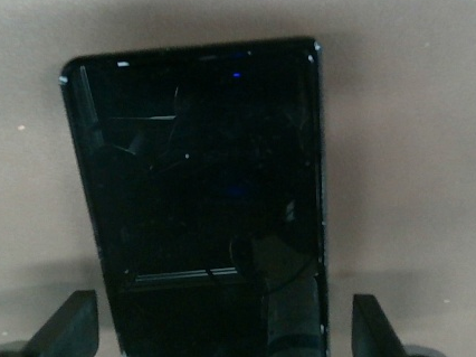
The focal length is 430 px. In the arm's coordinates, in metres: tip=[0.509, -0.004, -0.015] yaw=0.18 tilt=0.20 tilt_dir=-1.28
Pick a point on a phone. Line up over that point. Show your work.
Phone: at (199, 139)
Going straight down, the gripper lands at: (229, 303)
Error right in the image ≈ -0.005 m
Error up in the image ≈ 0.073 m
Image right, in the arm's axes = (cos(yaw), sin(yaw)) = (cos(0.18), sin(0.18)) = (0.984, 0.179)
Image up, in the arm's axes = (-sin(yaw), cos(yaw)) = (-0.179, 0.984)
Move = error right × image right + error up × image up = -0.005 × (0.984, 0.179) + 0.073 × (-0.179, 0.984) = (-0.018, 0.071) m
Goal = tip + move = (0.509, -0.004) + (-0.018, 0.071) = (0.491, 0.067) m
Distance to move = √((-0.018)² + 0.071²) = 0.073 m
Lined up before the move (within 0.02 m)? 0.073 ≥ 0.02, so no
